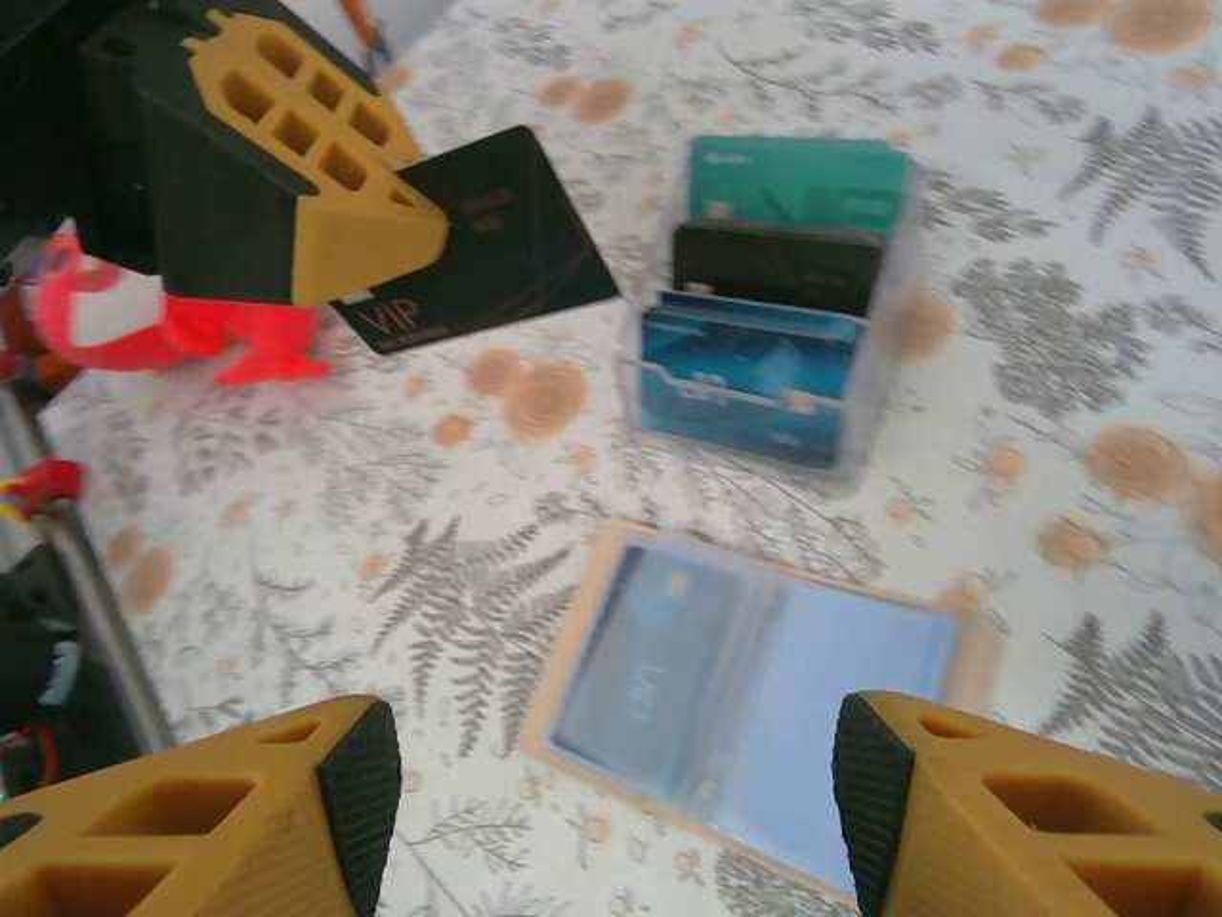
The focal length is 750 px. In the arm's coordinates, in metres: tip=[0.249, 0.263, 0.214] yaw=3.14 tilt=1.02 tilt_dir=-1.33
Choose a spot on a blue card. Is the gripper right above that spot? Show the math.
Blue card: at (745, 373)
Spot straight below the gripper: (831, 825)
Gap right in the image ~ -0.006 m
Gap up in the image ~ 0.164 m
Image right, in the arm's axes = (cos(yaw), sin(yaw)) = (cos(3.14), sin(3.14)) = (-1.000, 0.002)
Image up, in the arm's axes = (-sin(yaw), cos(yaw)) = (-0.002, -1.000)
Move = gap right * image right + gap up * image up = -0.006 * (-1.000, 0.002) + 0.164 * (-0.002, -1.000) = (0.006, -0.164) m
Target = tip + move = (0.249, 0.263) + (0.006, -0.164) = (0.255, 0.099) m
Distance to move = sqrt(0.006**2 + (-0.164)**2) = 0.164 m
Lined up (within 0.02 m)? 0.164 >= 0.02, so no
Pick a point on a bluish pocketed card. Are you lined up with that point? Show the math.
Bluish pocketed card: at (659, 660)
Spot straight below the gripper: (831, 825)
Gap right in the image ~ -0.057 m
Gap up in the image ~ 0.060 m
Image right, in the arm's axes = (cos(yaw), sin(yaw)) = (cos(3.14), sin(3.14)) = (-1.000, 0.002)
Image up, in the arm's axes = (-sin(yaw), cos(yaw)) = (-0.002, -1.000)
Move = gap right * image right + gap up * image up = -0.057 * (-1.000, 0.002) + 0.060 * (-0.002, -1.000) = (0.057, -0.060) m
Target = tip + move = (0.249, 0.263) + (0.057, -0.060) = (0.306, 0.203) m
Distance to move = sqrt(0.057**2 + (-0.060)**2) = 0.083 m
Lined up (within 0.02 m)? 0.083 >= 0.02, so no
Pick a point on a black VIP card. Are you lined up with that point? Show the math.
Black VIP card: at (487, 237)
Spot straight below the gripper: (831, 825)
Gap right in the image ~ -0.045 m
Gap up in the image ~ 0.128 m
Image right, in the arm's axes = (cos(yaw), sin(yaw)) = (cos(3.14), sin(3.14)) = (-1.000, 0.002)
Image up, in the arm's axes = (-sin(yaw), cos(yaw)) = (-0.002, -1.000)
Move = gap right * image right + gap up * image up = -0.045 * (-1.000, 0.002) + 0.128 * (-0.002, -1.000) = (0.045, -0.128) m
Target = tip + move = (0.249, 0.263) + (0.045, -0.128) = (0.294, 0.135) m
Distance to move = sqrt(0.045**2 + (-0.128)**2) = 0.136 m
Lined up (within 0.02 m)? 0.136 >= 0.02, so no
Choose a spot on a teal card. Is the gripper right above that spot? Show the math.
Teal card: at (800, 182)
Spot straight below the gripper: (831, 825)
Gap right in the image ~ 0.030 m (as if seen from straight overhead; perspective puts the point's pixel left of the landing spot)
Gap up in the image ~ 0.232 m
Image right, in the arm's axes = (cos(yaw), sin(yaw)) = (cos(3.14), sin(3.14)) = (-1.000, 0.002)
Image up, in the arm's axes = (-sin(yaw), cos(yaw)) = (-0.002, -1.000)
Move = gap right * image right + gap up * image up = 0.030 * (-1.000, 0.002) + 0.232 * (-0.002, -1.000) = (-0.030, -0.232) m
Target = tip + move = (0.249, 0.263) + (-0.030, -0.232) = (0.219, 0.031) m
Distance to move = sqrt((-0.030)**2 + (-0.232)**2) = 0.234 m
Lined up (within 0.02 m)? 0.234 >= 0.02, so no
